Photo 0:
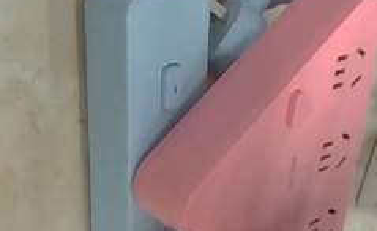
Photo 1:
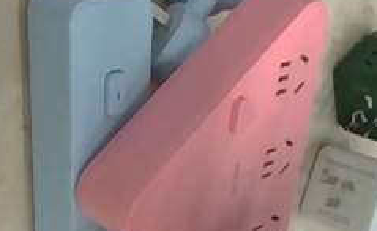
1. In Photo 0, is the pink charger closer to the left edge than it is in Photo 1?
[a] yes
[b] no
[b] no
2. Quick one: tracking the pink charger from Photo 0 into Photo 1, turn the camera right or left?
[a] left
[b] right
[a] left
